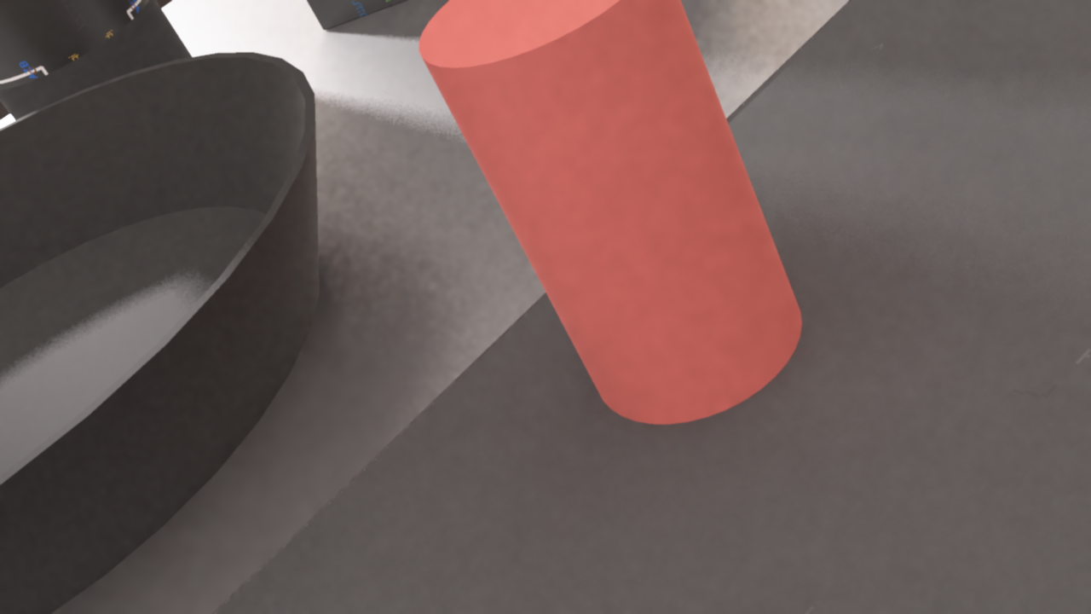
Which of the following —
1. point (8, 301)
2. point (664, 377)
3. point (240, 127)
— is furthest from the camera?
point (8, 301)

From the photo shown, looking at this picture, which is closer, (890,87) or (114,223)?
(890,87)

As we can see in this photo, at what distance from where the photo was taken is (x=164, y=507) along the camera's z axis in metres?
0.283

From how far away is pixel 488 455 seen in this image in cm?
25.9

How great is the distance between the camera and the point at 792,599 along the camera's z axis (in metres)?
0.199

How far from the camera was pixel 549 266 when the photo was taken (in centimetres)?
22.8

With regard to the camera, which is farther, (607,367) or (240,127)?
(240,127)

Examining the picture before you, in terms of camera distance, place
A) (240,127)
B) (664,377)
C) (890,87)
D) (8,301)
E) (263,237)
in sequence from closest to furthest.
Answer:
(664,377) → (263,237) → (890,87) → (240,127) → (8,301)

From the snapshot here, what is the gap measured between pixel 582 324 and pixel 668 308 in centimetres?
1.8

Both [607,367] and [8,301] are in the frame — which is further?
[8,301]

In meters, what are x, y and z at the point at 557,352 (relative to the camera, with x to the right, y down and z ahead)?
(0.003, 0.010, 0.277)

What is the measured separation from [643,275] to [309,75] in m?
0.296

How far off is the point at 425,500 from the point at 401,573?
0.062 ft

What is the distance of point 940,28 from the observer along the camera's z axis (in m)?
0.316

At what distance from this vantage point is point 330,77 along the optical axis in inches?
18.57

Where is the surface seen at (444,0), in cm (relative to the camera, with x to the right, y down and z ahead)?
(-3.9, -12.0, 48.5)

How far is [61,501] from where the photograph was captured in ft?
0.835

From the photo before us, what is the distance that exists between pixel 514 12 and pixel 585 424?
86 mm

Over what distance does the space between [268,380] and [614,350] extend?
10.6 centimetres

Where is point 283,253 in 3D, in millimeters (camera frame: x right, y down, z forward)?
(-62, -13, 293)

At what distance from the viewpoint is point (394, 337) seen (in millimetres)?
309

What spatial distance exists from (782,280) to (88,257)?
0.883 ft

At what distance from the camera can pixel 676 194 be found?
0.214 m
